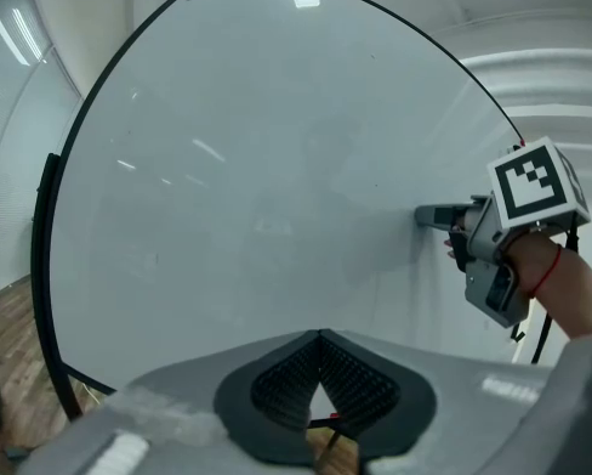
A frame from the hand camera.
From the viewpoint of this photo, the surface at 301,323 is 204 mm away.
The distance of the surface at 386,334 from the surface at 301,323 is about 130 mm.
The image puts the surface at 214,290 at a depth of 185 mm.
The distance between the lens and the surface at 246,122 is 180 mm.
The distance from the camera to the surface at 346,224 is 206 mm.
